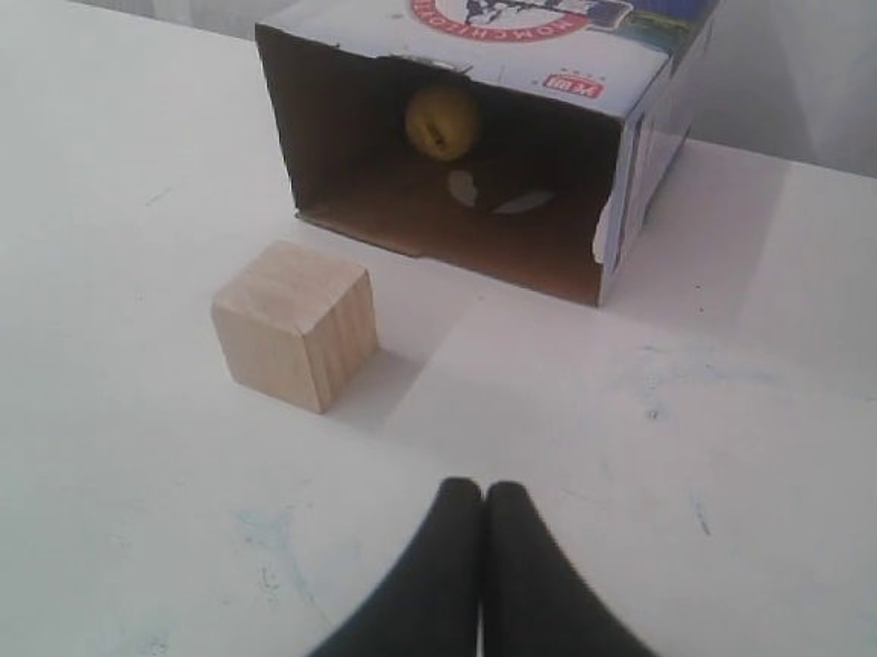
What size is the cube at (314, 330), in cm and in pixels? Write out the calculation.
True size: about 9.4 cm
Edges: (218, 293), (372, 353)
Size in the image = sqrt((372 - 218)^2 + (353 - 293)^2) = 165 px
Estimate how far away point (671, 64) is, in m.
0.45
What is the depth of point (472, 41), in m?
0.45
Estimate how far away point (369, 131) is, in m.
0.59
